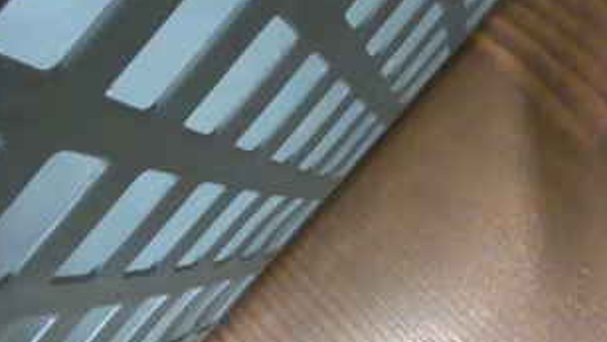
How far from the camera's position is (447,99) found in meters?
0.273

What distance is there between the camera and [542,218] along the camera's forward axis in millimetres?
252

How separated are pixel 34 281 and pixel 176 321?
9.2 cm

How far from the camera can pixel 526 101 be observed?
0.859 ft

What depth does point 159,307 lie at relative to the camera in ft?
0.582

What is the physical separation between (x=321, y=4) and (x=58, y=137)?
5.4 cm

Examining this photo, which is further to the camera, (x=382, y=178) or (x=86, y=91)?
(x=382, y=178)

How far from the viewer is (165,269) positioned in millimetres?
160

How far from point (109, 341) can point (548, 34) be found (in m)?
0.207

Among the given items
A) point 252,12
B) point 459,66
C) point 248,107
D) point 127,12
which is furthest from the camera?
point 459,66

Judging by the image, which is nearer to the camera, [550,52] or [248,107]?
[248,107]

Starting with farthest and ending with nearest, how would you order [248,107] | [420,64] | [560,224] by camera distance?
[560,224] > [420,64] > [248,107]

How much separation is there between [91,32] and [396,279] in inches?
8.09

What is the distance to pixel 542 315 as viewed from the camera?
246mm

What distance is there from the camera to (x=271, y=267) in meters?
0.287

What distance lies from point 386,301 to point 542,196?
7.8 cm

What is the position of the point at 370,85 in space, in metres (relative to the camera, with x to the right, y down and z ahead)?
(0.020, -0.024, 0.182)

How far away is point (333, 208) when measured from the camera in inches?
11.11

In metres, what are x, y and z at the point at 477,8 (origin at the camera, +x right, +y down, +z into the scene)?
(0.061, -0.057, 0.218)

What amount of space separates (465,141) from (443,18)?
88 millimetres

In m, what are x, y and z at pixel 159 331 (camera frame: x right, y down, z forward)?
(-0.042, 0.047, 0.196)

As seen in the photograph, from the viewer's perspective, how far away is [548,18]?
0.264 meters
